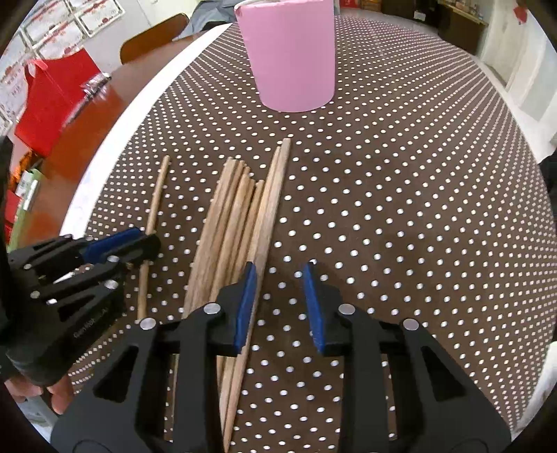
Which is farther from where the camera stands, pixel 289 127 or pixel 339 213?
pixel 289 127

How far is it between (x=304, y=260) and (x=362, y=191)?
62mm

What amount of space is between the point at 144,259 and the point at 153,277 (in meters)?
0.021

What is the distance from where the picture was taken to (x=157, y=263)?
0.143 metres

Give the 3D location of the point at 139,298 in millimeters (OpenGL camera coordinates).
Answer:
(-107, -62, -131)

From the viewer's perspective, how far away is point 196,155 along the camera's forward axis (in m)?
0.178

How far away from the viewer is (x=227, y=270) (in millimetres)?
131

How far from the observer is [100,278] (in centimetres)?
9.0

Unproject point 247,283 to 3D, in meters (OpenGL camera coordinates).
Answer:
(-0.015, -0.032, -0.100)

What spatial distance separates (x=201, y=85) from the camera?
0.233 m

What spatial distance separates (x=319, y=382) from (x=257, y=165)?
0.516 feet

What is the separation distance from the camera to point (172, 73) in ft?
0.911

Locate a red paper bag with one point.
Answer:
(52, 101)

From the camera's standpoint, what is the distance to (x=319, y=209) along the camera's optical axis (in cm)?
14.2

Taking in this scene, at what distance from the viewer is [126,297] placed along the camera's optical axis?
0.136m

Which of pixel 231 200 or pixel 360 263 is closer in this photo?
pixel 360 263

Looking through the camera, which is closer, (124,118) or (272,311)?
(272,311)

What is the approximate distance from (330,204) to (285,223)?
0.032 meters
